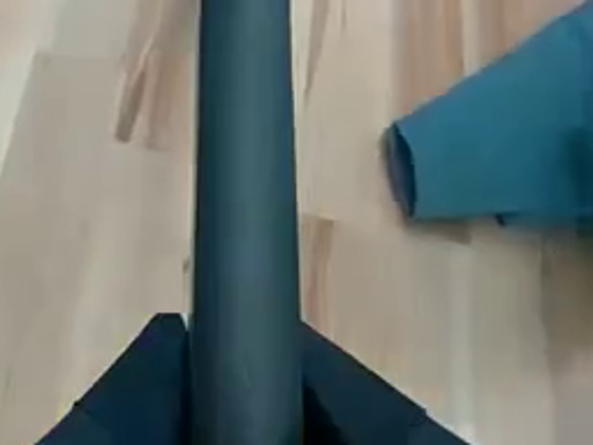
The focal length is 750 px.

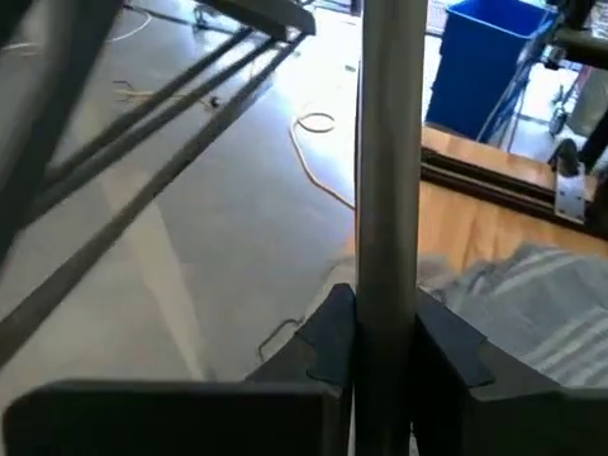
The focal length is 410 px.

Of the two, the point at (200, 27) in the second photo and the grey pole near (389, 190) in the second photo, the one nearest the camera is the grey pole near (389, 190) in the second photo.
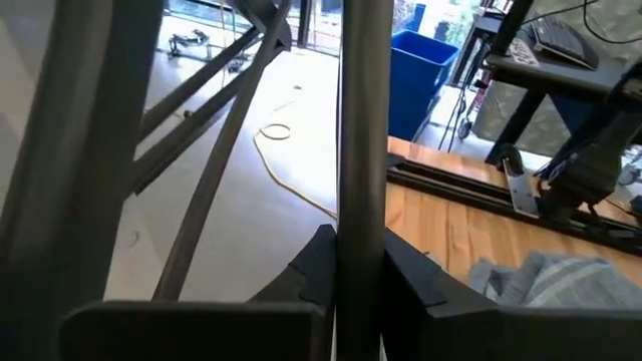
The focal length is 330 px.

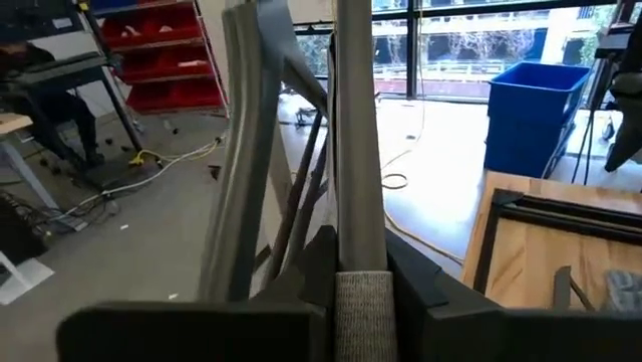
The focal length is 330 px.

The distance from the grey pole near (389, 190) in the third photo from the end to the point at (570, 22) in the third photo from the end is 1124 millimetres.
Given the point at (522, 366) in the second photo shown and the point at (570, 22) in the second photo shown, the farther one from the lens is the point at (570, 22) in the second photo shown.
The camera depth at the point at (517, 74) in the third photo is 906 millimetres.
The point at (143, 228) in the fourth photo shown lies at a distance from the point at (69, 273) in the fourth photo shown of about 477 millimetres.
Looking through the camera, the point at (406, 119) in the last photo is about 3111 millimetres away.
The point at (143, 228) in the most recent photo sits 2224 millimetres from the camera.
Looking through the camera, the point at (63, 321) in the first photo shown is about 294 millimetres away.
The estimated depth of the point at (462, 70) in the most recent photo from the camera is 3041 millimetres.
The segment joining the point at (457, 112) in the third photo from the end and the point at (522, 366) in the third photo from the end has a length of 2365 millimetres.
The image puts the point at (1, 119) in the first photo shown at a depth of 317 millimetres.
